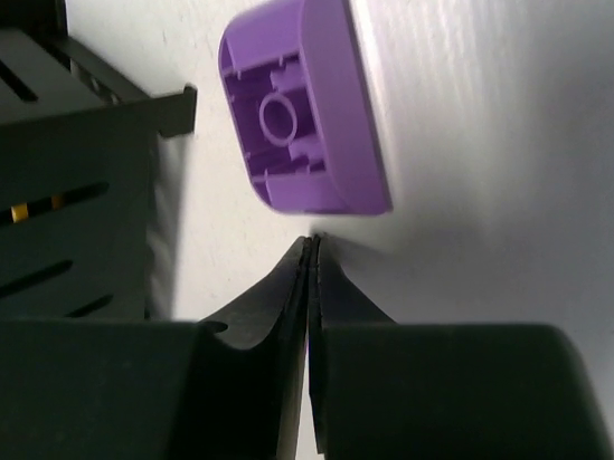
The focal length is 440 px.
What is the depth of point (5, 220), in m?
0.14
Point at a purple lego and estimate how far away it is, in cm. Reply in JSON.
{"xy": [290, 64], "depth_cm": 10.9}
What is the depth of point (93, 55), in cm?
20.1
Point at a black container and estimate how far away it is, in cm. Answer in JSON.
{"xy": [66, 131], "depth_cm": 13.2}
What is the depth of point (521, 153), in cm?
9.9
